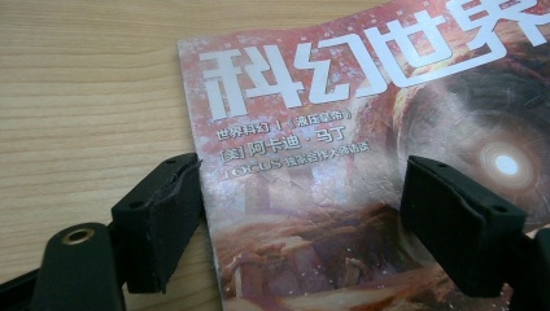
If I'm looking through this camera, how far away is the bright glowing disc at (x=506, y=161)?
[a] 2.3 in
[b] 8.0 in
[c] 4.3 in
c
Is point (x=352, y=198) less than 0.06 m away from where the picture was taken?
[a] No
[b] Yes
a
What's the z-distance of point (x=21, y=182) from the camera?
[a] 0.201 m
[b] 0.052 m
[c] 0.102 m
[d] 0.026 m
c
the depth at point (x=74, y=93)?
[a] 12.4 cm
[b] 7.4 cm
a
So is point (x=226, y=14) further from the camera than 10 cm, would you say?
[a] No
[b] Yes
b
